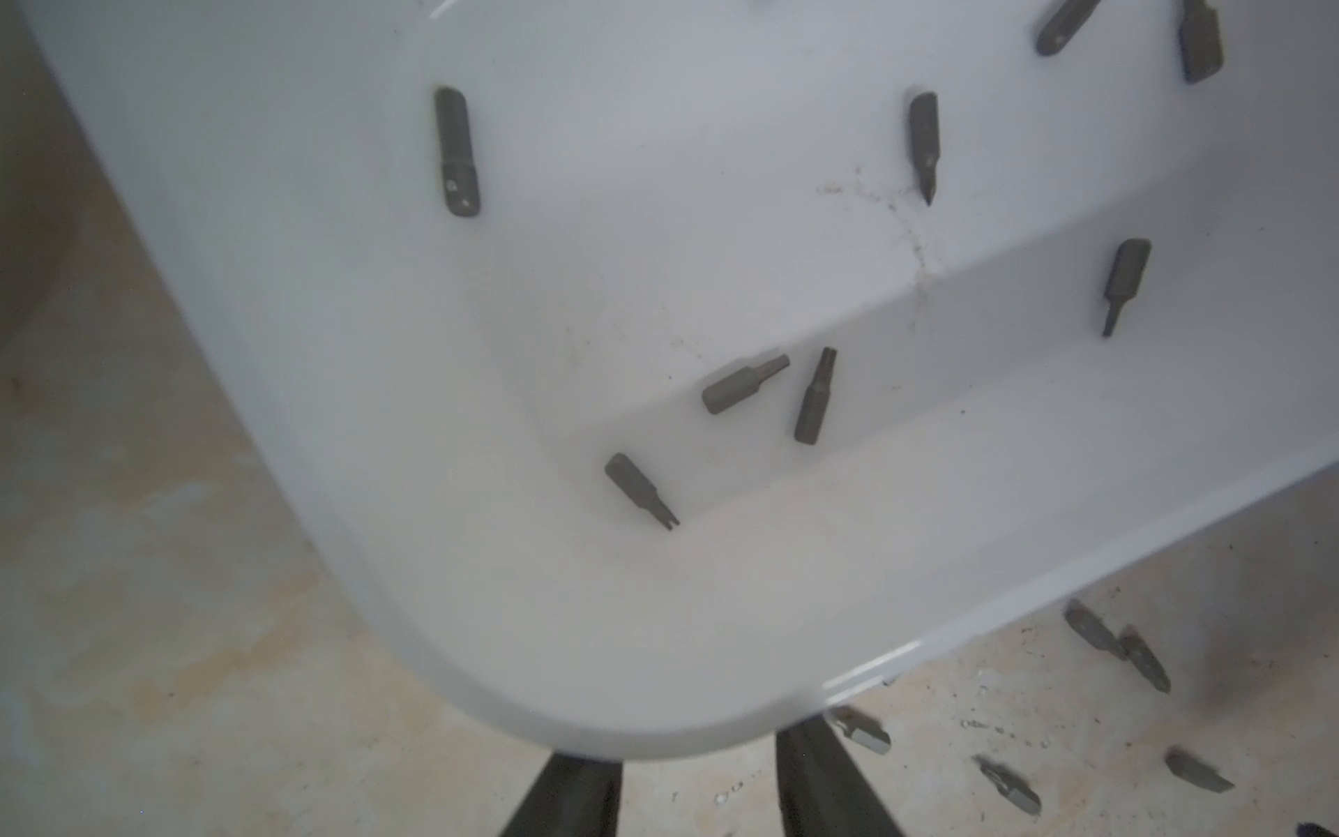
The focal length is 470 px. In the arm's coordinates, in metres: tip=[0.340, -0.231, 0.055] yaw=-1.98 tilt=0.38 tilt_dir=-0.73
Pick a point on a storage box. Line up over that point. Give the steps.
Storage box: pixel (651, 217)
Spot straight below the gripper: (662, 603)
Offset right in the picture ≈ -0.002 m
Offset up in the picture ≈ 0.098 m
Picture right, in the arm's axes = (cos(yaw), sin(yaw)) = (cos(-1.98), sin(-1.98)) = (-0.398, -0.917)
Picture up, in the arm's axes = (-sin(yaw), cos(yaw)) = (0.917, -0.398)
Move = offset right · picture right + offset up · picture up = -0.002 · (-0.398, -0.917) + 0.098 · (0.917, -0.398) = (0.091, -0.037) m
New position = tip + move = (0.340, -0.231) + (0.091, -0.037) = (0.431, -0.268) m
Distance to move = √(0.091² + (-0.037)²) = 0.098 m
Lined up before moving (within 0.02 m)? 0.098 ≥ 0.02, so no
